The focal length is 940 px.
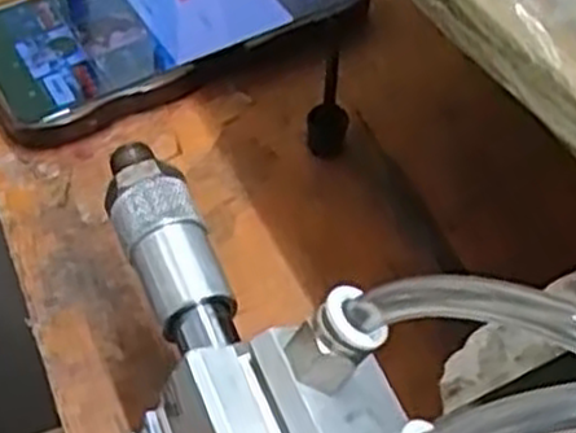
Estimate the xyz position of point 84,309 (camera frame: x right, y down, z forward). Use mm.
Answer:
(-70, 32, 320)

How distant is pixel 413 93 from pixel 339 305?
202 mm

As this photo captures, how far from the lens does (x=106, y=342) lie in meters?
0.313

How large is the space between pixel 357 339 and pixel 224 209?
0.158m

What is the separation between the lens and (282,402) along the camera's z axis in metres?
0.203

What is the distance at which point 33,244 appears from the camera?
335mm

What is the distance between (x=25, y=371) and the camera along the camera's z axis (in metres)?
1.068

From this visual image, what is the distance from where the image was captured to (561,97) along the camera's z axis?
201 mm

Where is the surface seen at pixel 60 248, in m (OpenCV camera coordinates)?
(-0.082, 0.012, 0.335)

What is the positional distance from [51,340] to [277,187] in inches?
3.98

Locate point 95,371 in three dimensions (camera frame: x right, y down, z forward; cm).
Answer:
(-6.3, 5.1, 30.6)

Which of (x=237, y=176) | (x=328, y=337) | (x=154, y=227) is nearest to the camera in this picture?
(x=328, y=337)

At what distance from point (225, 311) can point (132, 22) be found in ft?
0.589

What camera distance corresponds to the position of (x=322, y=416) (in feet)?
0.661

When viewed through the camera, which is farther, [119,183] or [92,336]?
[92,336]

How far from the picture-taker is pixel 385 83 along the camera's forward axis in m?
0.386

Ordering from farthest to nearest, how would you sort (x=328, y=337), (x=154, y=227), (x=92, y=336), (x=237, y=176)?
(x=237, y=176), (x=92, y=336), (x=154, y=227), (x=328, y=337)

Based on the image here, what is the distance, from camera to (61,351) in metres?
0.310

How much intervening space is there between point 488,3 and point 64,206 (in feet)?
0.618

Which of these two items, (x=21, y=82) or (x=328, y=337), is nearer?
(x=328, y=337)

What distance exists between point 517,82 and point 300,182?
15.8 centimetres

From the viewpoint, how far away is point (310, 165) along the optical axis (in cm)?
36.6
